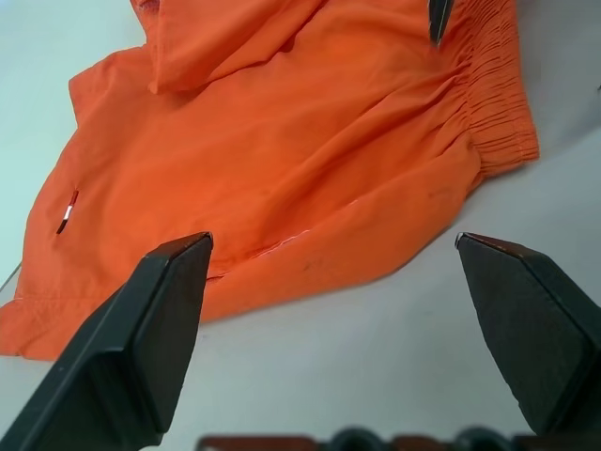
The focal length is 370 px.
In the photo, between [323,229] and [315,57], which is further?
[315,57]

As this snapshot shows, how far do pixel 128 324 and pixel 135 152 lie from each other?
0.245 m

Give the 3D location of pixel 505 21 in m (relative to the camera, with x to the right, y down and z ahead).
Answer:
(0.108, -0.109, 0.194)

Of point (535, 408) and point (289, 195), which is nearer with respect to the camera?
point (535, 408)

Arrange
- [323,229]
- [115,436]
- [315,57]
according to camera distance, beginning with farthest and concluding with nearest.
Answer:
1. [315,57]
2. [323,229]
3. [115,436]

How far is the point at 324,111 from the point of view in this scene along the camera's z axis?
0.213 meters

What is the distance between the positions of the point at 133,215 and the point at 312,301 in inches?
5.56

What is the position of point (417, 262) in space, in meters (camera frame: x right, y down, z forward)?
(0.055, 0.017, 0.174)

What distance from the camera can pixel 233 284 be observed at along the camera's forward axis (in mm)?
187

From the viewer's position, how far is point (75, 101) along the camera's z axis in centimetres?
32.8

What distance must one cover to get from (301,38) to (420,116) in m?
0.119

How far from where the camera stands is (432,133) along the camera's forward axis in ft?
0.626

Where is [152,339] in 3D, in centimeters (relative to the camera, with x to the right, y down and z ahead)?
(-2.5, 1.9, 6.3)

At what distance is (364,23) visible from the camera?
0.790 feet

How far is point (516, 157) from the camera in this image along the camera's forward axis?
16.9 cm

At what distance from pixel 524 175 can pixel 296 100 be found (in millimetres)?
133

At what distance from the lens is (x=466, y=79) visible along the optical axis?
0.194 metres

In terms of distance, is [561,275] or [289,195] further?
[289,195]

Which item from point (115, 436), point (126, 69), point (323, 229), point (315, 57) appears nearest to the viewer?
point (115, 436)

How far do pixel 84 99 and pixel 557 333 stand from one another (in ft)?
1.231

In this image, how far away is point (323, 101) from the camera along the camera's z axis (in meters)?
0.218

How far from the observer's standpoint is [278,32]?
0.272 m

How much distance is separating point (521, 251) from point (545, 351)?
0.071ft
